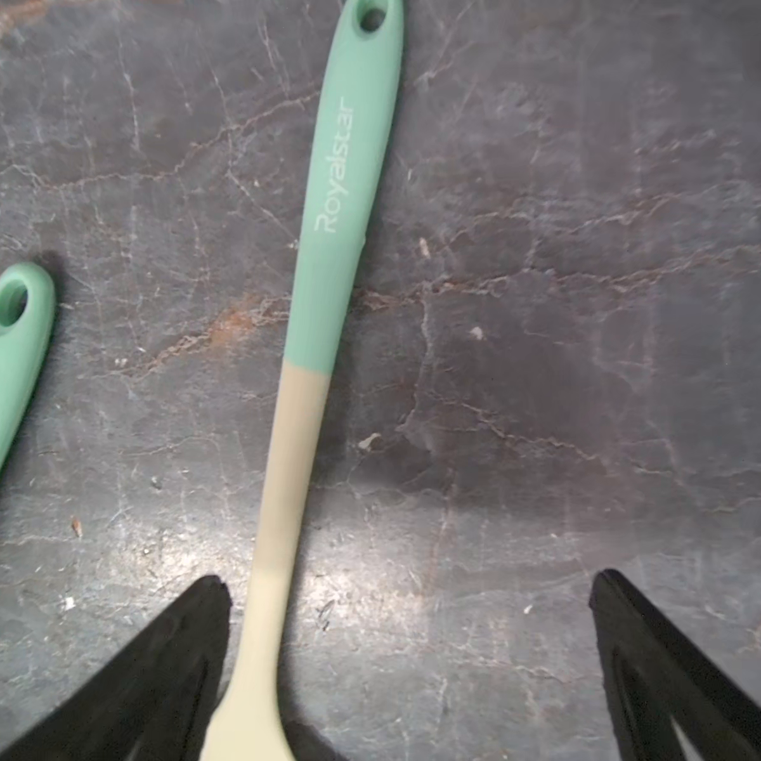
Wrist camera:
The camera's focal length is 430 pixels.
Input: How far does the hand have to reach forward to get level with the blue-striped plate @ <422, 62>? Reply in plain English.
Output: I can't see the blue-striped plate here.
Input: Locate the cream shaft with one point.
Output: <295, 429>
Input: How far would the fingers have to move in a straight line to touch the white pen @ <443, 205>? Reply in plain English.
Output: The camera can't see the white pen from here.
